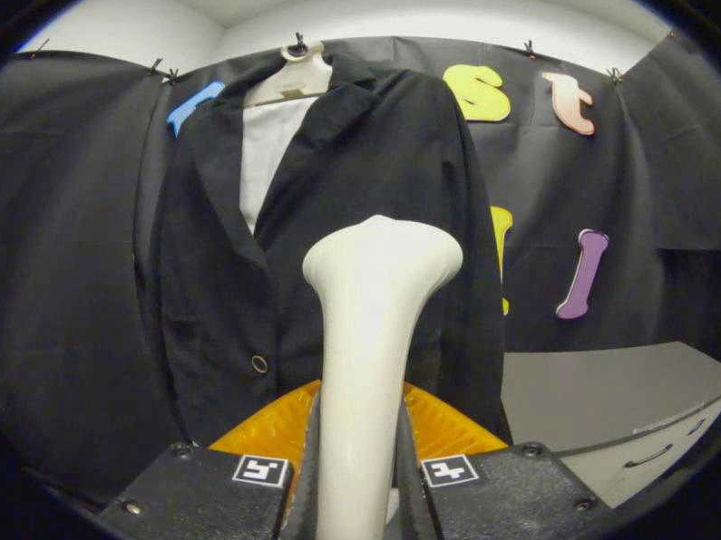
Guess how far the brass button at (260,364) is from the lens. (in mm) Approximately 280 mm.
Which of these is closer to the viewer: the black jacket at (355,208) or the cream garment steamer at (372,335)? Closer: the cream garment steamer
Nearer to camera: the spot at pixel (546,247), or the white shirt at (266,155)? The white shirt at (266,155) is nearer the lens.
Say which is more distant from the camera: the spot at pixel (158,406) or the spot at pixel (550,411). The spot at pixel (158,406) is farther.
